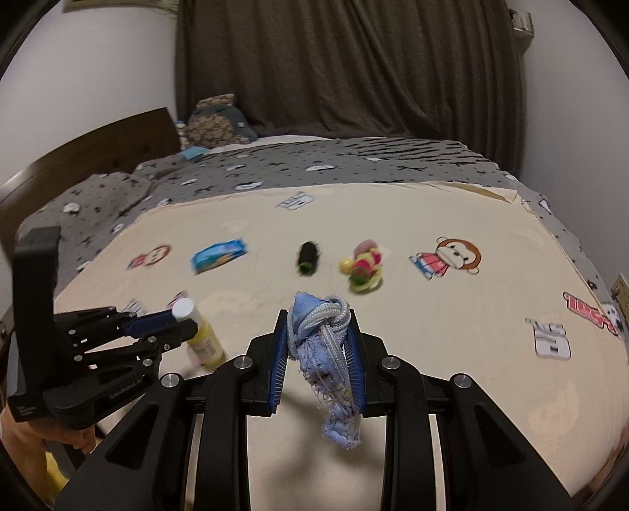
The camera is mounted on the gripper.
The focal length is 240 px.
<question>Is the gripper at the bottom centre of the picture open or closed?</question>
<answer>It is closed around an object.</answer>
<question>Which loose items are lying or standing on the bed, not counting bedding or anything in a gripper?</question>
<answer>blue packet, small dark cylinder, colourful toy, white-capped bottle</answer>
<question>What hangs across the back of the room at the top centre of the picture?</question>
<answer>a dark brown curtain</answer>
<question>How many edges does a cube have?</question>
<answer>twelve</answer>
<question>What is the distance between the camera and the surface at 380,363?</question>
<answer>7.6 cm</answer>
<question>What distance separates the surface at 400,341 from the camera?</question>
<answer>23.0 cm</answer>
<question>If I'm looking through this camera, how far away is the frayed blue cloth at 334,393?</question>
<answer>10.1 cm</answer>
